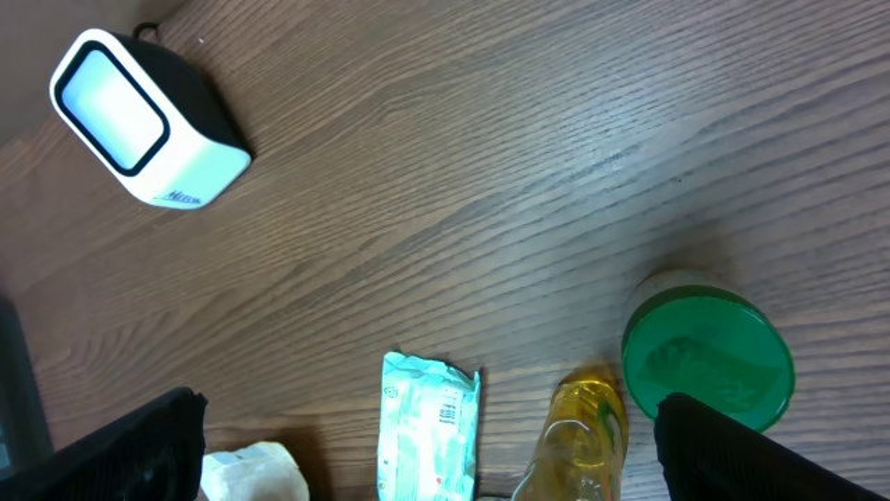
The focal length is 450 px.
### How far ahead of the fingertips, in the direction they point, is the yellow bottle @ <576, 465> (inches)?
3.1 in

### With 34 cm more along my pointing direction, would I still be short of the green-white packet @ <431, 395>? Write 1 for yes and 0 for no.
0

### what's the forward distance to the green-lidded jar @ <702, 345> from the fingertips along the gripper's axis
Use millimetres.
86 mm

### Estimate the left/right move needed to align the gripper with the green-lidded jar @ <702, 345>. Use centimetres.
right: 11.1 cm

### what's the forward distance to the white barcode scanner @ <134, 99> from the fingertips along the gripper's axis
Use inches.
10.6 in

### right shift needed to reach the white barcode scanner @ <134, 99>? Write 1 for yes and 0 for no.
0

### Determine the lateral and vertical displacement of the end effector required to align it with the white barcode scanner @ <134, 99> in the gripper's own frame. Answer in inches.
left: 8.9 in and up: 1.4 in

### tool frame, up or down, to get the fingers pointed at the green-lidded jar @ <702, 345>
down

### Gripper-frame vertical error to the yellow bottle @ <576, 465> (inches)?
down: 4.4 in

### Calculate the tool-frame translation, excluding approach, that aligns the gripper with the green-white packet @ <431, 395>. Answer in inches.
left: 0.3 in and down: 6.0 in

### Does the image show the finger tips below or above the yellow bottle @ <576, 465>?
above

